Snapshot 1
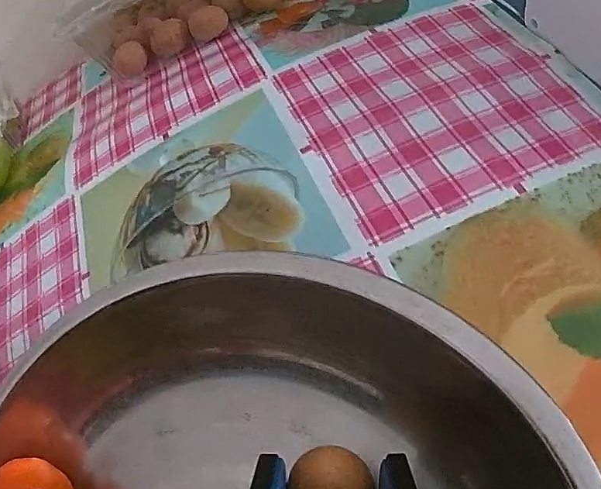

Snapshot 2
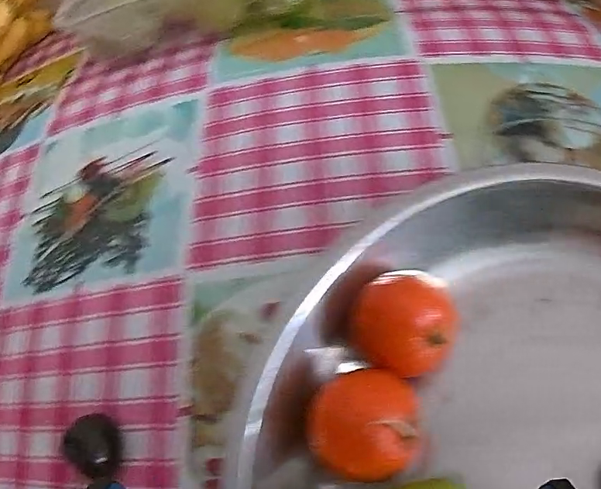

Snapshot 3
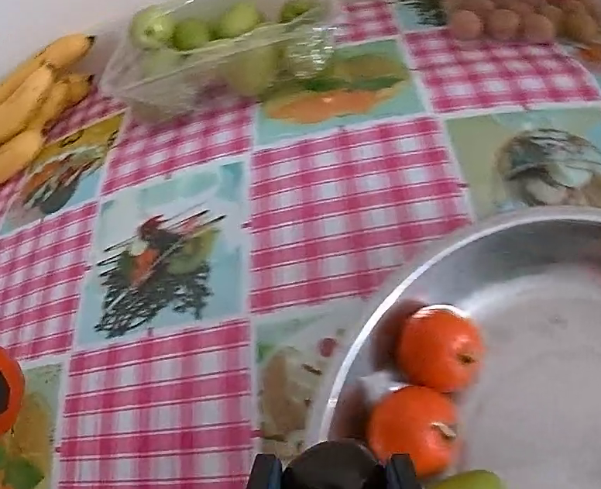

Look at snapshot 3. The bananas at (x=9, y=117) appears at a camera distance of 0.391 metres.
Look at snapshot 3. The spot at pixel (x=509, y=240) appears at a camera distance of 0.205 metres.
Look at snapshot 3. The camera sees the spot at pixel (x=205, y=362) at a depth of 0.241 metres.
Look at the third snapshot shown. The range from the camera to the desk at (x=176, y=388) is 0.237 metres.
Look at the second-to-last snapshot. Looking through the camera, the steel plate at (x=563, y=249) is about 0.177 metres away.
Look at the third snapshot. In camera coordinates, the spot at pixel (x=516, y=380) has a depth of 0.193 metres.
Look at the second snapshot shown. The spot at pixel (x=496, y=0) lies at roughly 0.290 metres from the camera.
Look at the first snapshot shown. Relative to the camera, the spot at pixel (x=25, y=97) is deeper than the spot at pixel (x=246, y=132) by 0.154 metres.
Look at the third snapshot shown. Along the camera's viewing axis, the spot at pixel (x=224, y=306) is 0.258 metres out.
